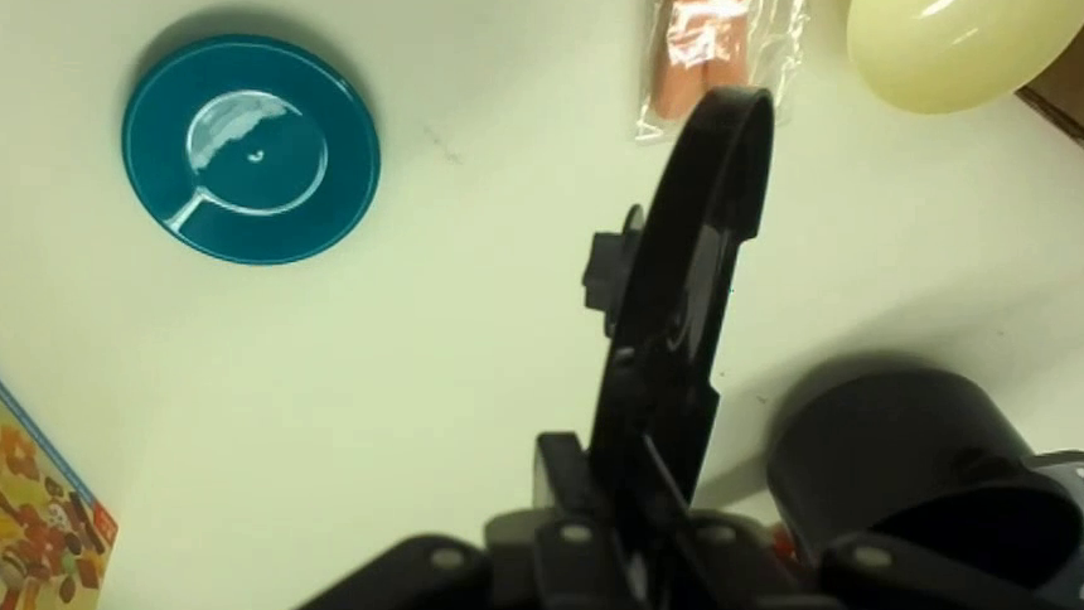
Which side, right or left, should the arm veer to deliberately nudge the lid located at [247, 126]?
(A) left
(B) right
A
If the image were mirrored left to right before planning, on which side, right or left, would the lid located at [247, 126] appear?
(A) left
(B) right
B
